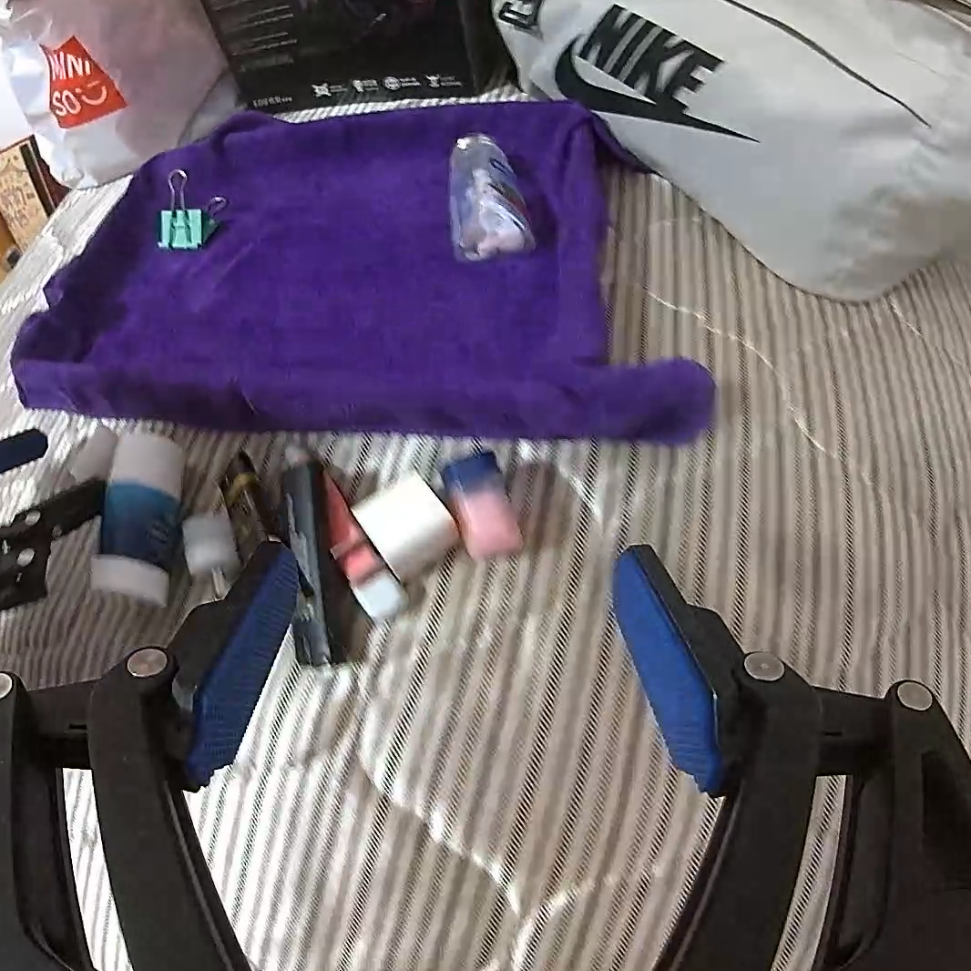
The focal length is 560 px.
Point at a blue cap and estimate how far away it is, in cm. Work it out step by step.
Location: (477, 468)
Edges: (441, 480), (497, 462)
Size in pixels = √((497 - 441)² + (480 - 462)²) = 59 px
Real size ≈ 2.0 cm
Depth = focal length · real size / size in pixels = 560 · 2.0 / 59 = 19.0 cm
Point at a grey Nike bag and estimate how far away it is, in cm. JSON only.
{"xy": [765, 24], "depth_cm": 17.2}
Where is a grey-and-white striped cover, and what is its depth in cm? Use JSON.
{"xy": [907, 493], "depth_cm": 17.9}
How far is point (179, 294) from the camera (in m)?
0.31
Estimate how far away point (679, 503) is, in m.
0.20
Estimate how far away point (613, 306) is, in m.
0.26
